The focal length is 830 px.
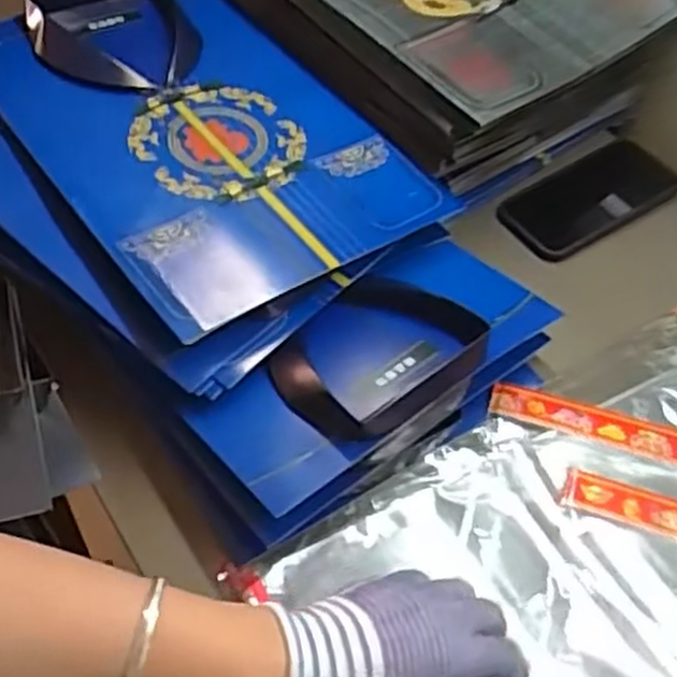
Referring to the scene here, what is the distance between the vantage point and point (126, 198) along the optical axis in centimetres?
66.2

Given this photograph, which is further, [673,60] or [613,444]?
[673,60]

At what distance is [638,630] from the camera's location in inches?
22.58

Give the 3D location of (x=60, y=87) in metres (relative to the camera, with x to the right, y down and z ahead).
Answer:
(-0.248, -0.224, 0.727)

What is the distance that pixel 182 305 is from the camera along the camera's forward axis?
23.67 inches

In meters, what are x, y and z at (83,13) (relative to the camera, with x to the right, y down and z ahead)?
(-0.250, -0.318, 0.800)

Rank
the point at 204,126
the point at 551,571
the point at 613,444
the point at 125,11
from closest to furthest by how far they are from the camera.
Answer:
the point at 551,571 < the point at 613,444 < the point at 204,126 < the point at 125,11

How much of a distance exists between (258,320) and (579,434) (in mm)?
266

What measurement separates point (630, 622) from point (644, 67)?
54.2cm

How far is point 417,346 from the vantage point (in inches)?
25.10

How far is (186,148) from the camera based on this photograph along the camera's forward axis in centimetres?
70.9

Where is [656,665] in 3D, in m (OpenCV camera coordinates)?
(0.206, 0.214, 0.560)

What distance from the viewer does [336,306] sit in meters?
0.678

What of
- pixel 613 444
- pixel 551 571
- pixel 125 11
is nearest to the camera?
pixel 551 571

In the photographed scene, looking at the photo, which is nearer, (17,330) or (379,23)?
(17,330)

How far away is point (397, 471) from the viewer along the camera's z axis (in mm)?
644

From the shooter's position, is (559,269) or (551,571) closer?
(551,571)

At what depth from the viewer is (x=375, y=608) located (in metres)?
0.419

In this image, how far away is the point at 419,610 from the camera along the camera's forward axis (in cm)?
41.7

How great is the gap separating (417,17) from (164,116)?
0.241 metres

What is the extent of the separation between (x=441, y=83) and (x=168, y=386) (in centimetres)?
33.5

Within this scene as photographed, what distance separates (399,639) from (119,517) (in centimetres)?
30.1

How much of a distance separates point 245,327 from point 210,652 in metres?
0.293
